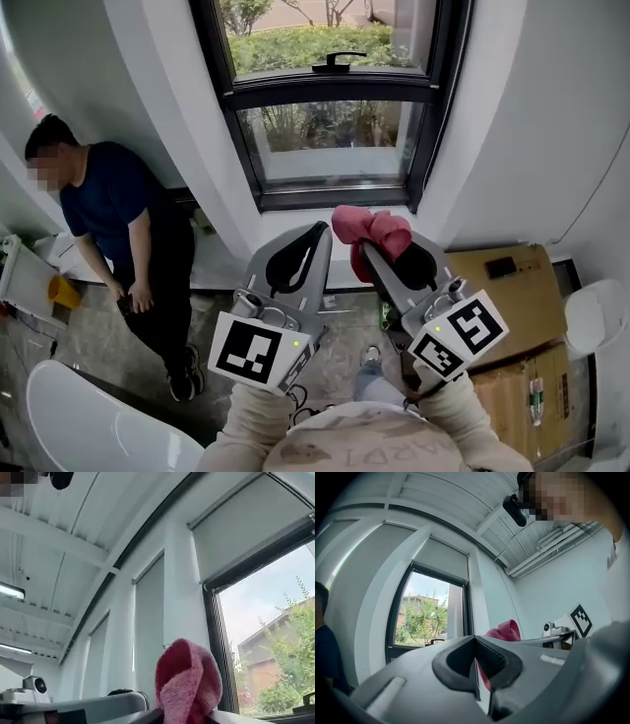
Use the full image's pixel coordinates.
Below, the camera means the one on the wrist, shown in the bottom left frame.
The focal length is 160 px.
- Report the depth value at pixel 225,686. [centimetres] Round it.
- about 64 cm
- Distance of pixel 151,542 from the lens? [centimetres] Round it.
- about 158 cm
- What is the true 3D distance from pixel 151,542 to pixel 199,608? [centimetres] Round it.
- about 96 cm
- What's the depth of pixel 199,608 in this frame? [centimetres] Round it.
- about 88 cm
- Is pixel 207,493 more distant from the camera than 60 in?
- no
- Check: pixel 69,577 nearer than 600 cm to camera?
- yes
